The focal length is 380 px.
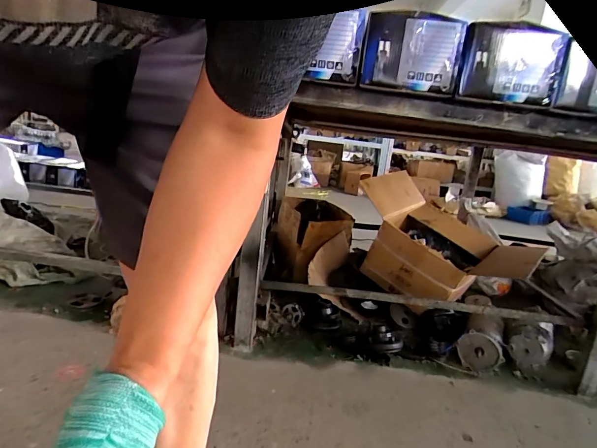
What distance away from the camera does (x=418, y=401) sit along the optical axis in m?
1.06

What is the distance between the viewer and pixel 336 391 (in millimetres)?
1039

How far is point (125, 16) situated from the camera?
262 mm

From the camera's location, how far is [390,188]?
1.46 meters

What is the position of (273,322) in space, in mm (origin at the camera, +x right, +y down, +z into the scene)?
(-82, 328, 1270)

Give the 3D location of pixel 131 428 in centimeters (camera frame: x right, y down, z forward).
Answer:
(-11.7, 14.3, 26.7)

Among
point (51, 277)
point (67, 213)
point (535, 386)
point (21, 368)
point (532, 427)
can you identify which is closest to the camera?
point (21, 368)

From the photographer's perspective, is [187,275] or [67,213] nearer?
[187,275]

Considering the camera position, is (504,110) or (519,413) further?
(519,413)

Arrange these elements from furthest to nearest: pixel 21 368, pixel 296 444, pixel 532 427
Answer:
pixel 532 427, pixel 21 368, pixel 296 444

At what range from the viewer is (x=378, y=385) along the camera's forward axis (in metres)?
1.09

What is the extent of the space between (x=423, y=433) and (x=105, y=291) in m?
1.14

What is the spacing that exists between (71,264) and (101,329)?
0.879ft

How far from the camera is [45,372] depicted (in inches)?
37.22

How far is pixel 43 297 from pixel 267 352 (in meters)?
0.80

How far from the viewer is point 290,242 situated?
1607 mm

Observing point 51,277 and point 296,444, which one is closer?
point 296,444

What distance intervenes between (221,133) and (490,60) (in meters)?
0.84

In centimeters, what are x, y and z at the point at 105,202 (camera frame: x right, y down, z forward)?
(-23.0, -2.6, 45.3)

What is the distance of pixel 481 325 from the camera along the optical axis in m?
1.24

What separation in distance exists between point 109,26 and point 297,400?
0.95m

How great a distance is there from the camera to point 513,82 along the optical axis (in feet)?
2.88

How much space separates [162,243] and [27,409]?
78.9 cm
